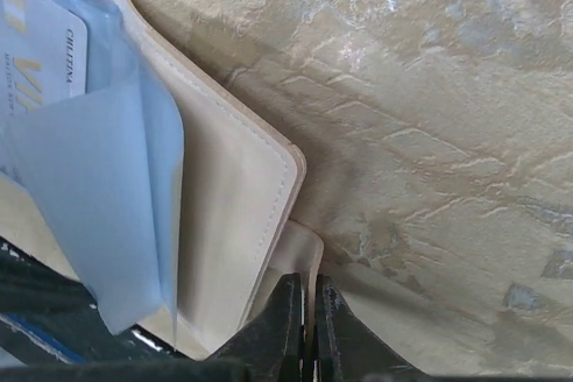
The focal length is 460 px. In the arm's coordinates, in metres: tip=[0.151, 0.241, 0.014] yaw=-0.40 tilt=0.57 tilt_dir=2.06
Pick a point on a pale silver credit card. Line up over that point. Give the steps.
Pale silver credit card: pixel (19, 43)
Going straight down, the gripper lands at: (318, 275)
Gap right in the image ~ -0.097 m
Gap up in the image ~ 0.070 m
Image right, in the arm's axes = (cos(yaw), sin(yaw)) = (cos(-0.40), sin(-0.40)) = (0.921, -0.389)
Image up, in the arm's axes = (-sin(yaw), cos(yaw)) = (0.389, 0.921)
Move = gap right * image right + gap up * image up = -0.097 * (0.921, -0.389) + 0.070 * (0.389, 0.921) = (-0.062, 0.102) m
Target = tip + move = (0.151, 0.241) + (-0.062, 0.102) = (0.089, 0.343) m
Distance to move = sqrt((-0.062)**2 + 0.102**2) = 0.119 m
Lined up already (within 0.02 m)? 0.119 >= 0.02, so no
